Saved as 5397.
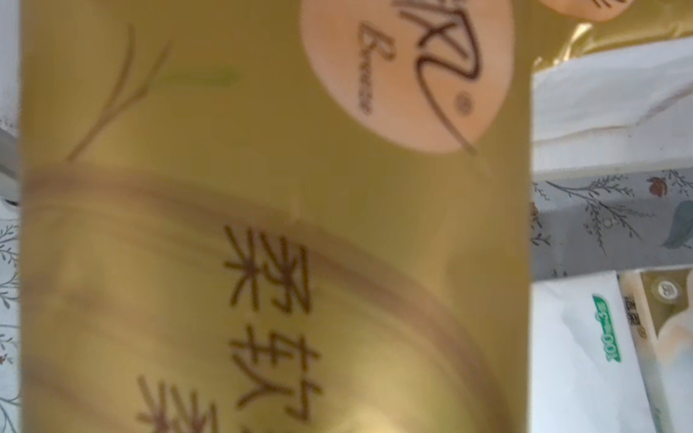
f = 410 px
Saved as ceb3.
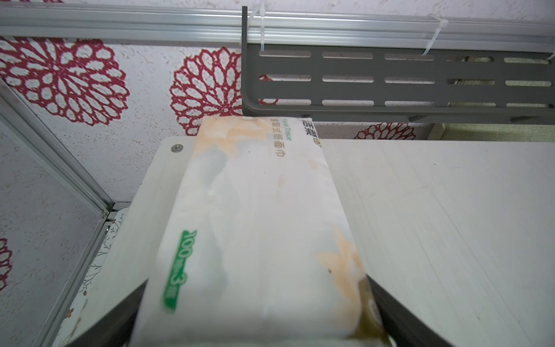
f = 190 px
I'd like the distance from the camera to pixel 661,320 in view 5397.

approx. 20 centimeters

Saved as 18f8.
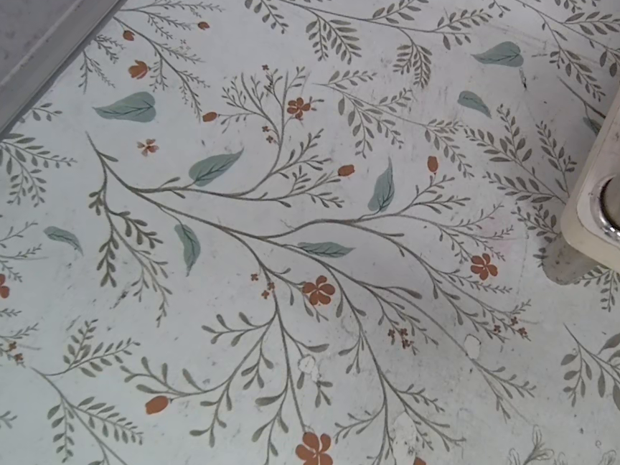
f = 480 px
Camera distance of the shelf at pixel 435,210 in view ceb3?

approx. 16 centimeters

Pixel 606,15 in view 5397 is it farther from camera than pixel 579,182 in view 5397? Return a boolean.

false

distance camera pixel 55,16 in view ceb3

approx. 26 centimeters

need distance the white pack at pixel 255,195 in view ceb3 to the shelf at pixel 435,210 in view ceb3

approx. 16 centimeters

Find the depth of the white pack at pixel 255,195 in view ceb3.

approx. 9 centimeters

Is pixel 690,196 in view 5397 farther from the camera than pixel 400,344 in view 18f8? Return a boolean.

true

